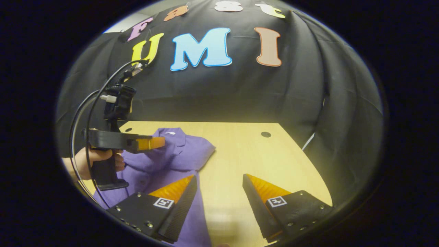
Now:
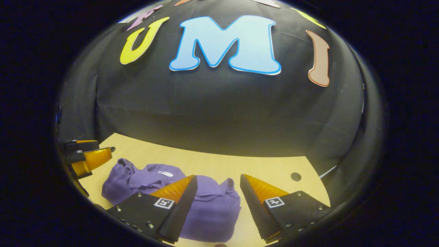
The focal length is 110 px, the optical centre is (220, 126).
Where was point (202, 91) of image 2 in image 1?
[190, 81]
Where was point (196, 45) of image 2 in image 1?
[184, 55]
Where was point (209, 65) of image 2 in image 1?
[192, 65]
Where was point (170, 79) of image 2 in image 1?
[171, 76]
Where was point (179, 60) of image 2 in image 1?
[175, 64]
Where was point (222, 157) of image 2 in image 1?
[208, 123]
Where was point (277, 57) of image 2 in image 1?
[230, 54]
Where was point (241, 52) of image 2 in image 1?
[209, 55]
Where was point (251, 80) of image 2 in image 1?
[217, 70]
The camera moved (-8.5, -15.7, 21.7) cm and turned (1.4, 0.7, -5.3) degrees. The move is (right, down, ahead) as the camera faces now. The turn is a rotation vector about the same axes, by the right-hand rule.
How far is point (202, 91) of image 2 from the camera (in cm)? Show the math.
Match in image 1: (190, 81)
Lens distortion: too large to triangulate
Depth: about 33.8 cm
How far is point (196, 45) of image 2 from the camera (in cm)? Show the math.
Match in image 1: (184, 55)
Lens distortion: too large to triangulate
Depth: about 26.6 cm
